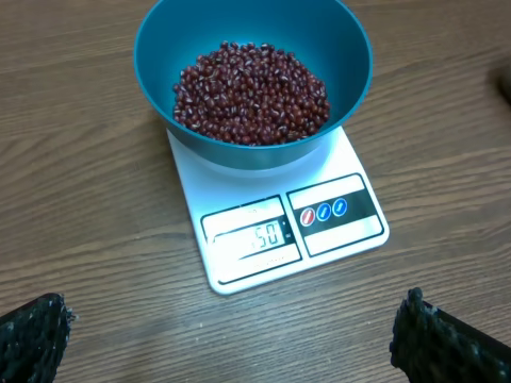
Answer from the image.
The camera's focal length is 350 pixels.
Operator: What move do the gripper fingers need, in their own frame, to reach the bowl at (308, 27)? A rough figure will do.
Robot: Right 6 cm, then up 7 cm, then forward 25 cm
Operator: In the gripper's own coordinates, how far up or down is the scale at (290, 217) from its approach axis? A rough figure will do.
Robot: Down 7 cm
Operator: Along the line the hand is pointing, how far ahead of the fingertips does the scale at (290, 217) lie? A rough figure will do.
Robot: 17 cm
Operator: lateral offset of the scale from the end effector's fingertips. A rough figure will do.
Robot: Right 4 cm
